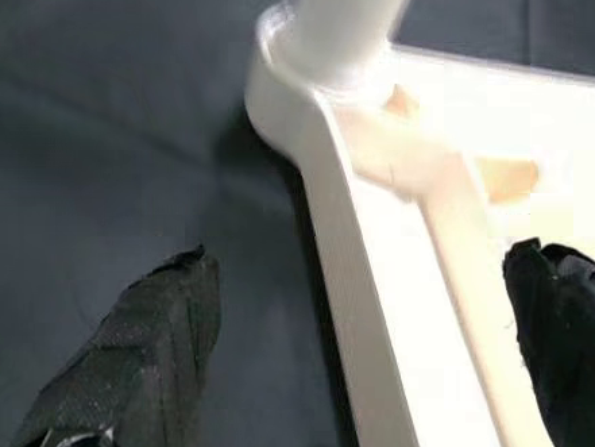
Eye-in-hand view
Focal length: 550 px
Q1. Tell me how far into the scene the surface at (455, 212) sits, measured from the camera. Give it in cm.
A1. Around 22.5 cm.

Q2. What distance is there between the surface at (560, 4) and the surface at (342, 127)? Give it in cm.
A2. My estimate is 30.6 cm.

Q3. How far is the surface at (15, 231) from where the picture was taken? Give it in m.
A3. It's roughly 0.175 m from the lens.

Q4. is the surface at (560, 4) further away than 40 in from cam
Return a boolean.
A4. false

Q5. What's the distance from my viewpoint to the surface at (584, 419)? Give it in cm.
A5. Maybe 7.5 cm.

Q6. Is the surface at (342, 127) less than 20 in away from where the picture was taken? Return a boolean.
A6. true

